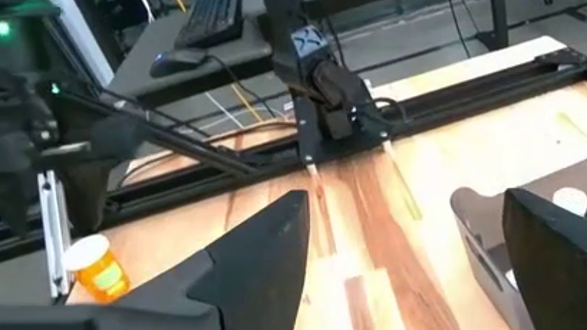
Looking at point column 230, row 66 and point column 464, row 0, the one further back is point column 464, row 0.
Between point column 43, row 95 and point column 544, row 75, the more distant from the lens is point column 544, row 75.
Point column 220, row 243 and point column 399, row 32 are 3289 mm apart.
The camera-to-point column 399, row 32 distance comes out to 3140 mm.
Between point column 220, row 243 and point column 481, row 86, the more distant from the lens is point column 481, row 86.
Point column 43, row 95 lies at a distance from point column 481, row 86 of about 540 mm.
